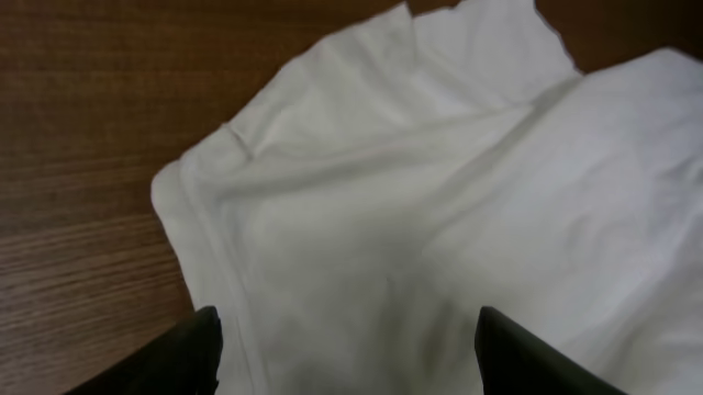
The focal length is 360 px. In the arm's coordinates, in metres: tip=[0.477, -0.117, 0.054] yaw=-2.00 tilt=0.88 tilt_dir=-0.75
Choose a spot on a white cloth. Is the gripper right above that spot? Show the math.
White cloth: pixel (437, 179)
Spot straight below the gripper: (296, 326)
Gap right in the picture ≈ 0.076 m
Gap up in the picture ≈ 0.081 m
Picture right, in the arm's axes = (cos(yaw), sin(yaw)) = (cos(-2.00), sin(-2.00)) = (-0.416, -0.909)
Picture up, in the arm's axes = (-sin(yaw), cos(yaw)) = (0.909, -0.416)
Move = gap right · picture right + gap up · picture up = 0.076 · (-0.416, -0.909) + 0.081 · (0.909, -0.416) = (0.042, -0.103) m
Target = tip + move = (0.477, -0.117) + (0.042, -0.103) = (0.519, -0.220) m
Length of the move = √(0.042² + (-0.103)²) = 0.111 m
Lined up (within 0.02 m)? 0.111 ≥ 0.02, so no
